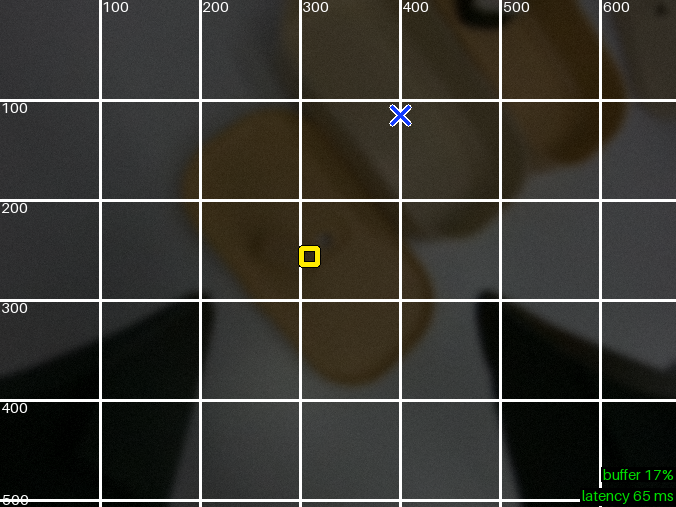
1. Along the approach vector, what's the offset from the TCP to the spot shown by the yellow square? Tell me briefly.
Estimated 4.0 inches.
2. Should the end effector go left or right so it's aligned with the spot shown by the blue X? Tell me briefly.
I'm going with right.
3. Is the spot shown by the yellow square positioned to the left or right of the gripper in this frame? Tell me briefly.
I'd say left.
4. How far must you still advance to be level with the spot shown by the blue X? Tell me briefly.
7.8 inches in the pointing direction.
